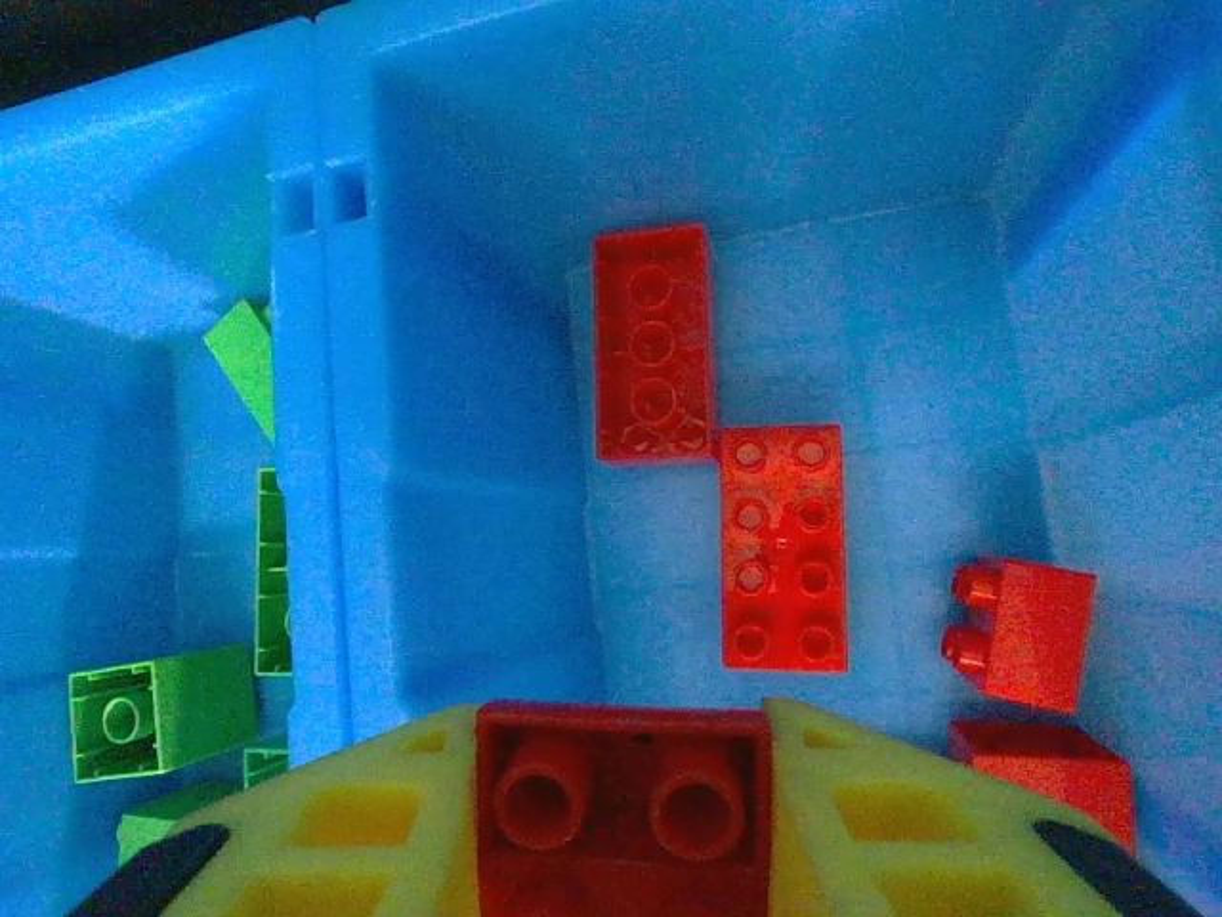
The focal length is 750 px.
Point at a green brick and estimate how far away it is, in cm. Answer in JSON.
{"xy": [159, 715], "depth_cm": 20.8}
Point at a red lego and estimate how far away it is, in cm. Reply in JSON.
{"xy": [613, 810], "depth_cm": 8.0}
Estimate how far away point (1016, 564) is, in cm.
17.0
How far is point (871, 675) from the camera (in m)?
0.202
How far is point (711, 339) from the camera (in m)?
0.200
